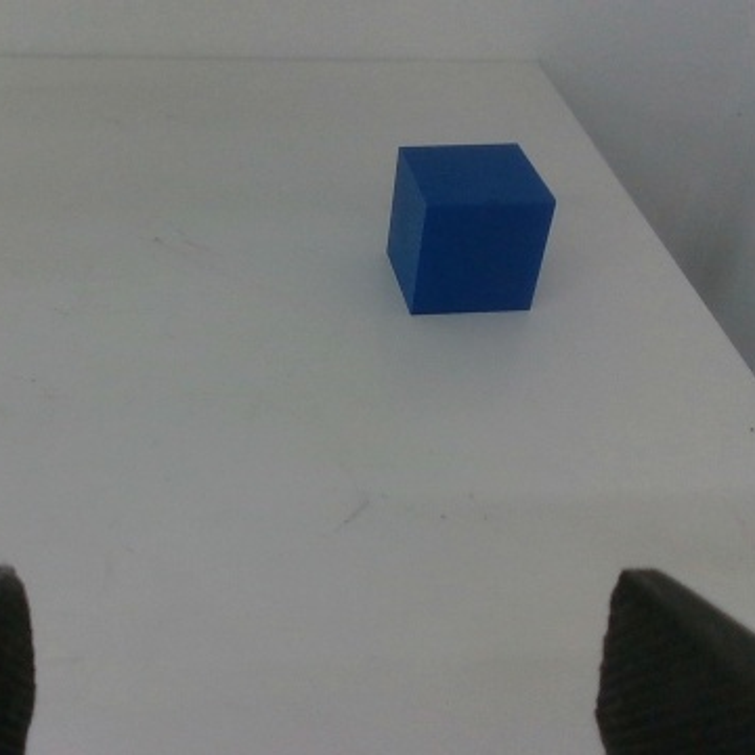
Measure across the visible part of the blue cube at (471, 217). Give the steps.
Actual size ~ 6.7 cm
Opposite edges: (471, 145), (471, 311)
Size in the image = 311 - 145 = 166 px
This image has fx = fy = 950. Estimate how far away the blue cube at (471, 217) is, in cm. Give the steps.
Distance from the camera = focal length * actual size / size in the image = 950 * 6.7 / 166 = 38.3 cm
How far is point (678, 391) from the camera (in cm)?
35.2
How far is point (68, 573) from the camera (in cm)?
27.9
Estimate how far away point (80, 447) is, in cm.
32.2
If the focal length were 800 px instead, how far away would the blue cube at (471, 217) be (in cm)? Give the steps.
Distance from the camera = focal length * actual size / size in the image = 800 * 6.7 / 166 = 32.3 cm
